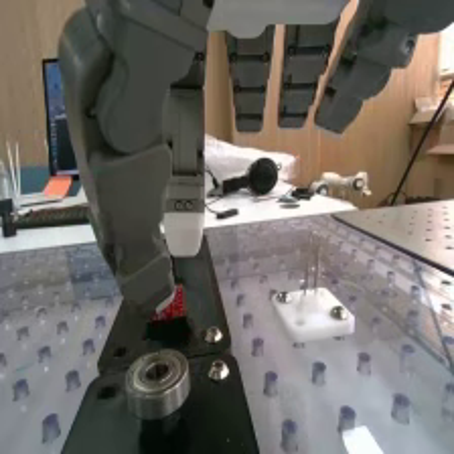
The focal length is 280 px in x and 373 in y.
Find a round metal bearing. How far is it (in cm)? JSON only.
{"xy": [159, 384], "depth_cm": 9.7}
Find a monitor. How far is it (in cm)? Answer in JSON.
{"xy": [61, 159], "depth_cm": 95.3}
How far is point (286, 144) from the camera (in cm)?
255.4
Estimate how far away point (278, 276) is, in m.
0.230
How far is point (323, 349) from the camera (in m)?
0.147
